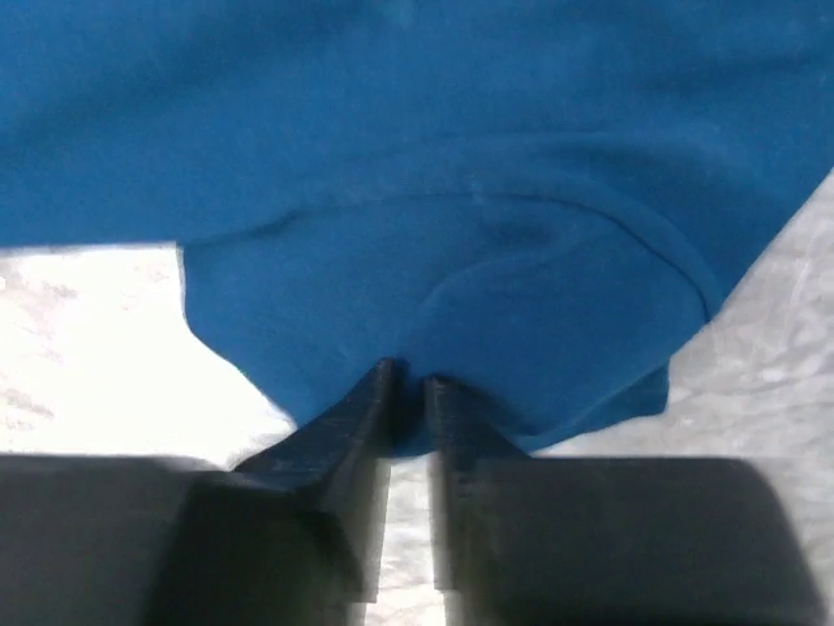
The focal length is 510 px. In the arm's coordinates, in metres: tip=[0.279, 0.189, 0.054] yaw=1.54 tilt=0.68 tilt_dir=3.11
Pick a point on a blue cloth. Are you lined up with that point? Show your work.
Blue cloth: at (511, 196)
Where the gripper would land if lowered straight down: (413, 348)
Offset right in the picture ≈ 0.033 m
Offset up in the picture ≈ 0.051 m
Picture right, in the arm's axes = (cos(yaw), sin(yaw)) = (cos(1.54), sin(1.54)) = (0.031, 1.000)
Picture up, in the arm's axes = (-sin(yaw), cos(yaw)) = (-1.000, 0.031)
Move = offset right × picture right + offset up × picture up = 0.033 × (0.031, 1.000) + 0.051 × (-1.000, 0.031) = (-0.050, 0.035) m
New position = tip + move = (0.279, 0.189) + (-0.050, 0.035) = (0.229, 0.224) m
Distance to move = √((-0.050)² + 0.035²) = 0.061 m
Lined up (within 0.02 m)? 0.061 ≥ 0.02, so no
